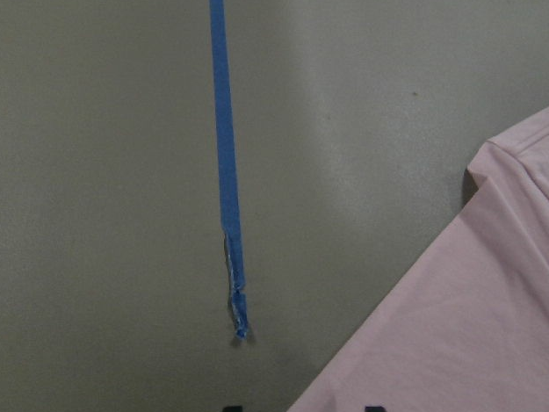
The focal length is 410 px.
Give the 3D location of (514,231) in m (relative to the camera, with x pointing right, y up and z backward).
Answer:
(0.127, -0.013, -0.216)

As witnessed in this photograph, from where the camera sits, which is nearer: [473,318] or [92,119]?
[473,318]

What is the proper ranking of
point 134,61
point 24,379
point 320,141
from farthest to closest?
point 134,61, point 320,141, point 24,379

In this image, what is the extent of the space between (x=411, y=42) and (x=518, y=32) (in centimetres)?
8.0

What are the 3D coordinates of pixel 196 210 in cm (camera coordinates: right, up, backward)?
(-4.2, -0.2, -21.9)

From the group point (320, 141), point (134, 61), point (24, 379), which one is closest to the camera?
point (24, 379)

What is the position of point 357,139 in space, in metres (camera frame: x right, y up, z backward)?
(0.050, 0.040, -0.243)

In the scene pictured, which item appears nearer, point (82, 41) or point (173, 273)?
point (173, 273)

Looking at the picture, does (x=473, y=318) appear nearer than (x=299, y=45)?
Yes

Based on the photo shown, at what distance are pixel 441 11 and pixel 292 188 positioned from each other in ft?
0.609

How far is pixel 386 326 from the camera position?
19.3cm

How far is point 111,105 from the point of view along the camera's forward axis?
251mm

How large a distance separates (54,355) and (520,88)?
307 mm

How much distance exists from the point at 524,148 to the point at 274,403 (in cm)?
20.0

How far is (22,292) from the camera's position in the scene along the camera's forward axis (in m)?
0.198

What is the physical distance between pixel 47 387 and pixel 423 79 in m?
0.269

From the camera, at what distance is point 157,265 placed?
0.672ft

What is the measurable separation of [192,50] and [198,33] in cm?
1.6

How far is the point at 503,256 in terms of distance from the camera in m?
0.210

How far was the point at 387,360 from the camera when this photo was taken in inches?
7.34

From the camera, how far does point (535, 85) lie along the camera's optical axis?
0.265 metres

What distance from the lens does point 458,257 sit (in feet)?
0.688

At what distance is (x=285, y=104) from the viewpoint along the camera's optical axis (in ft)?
0.831
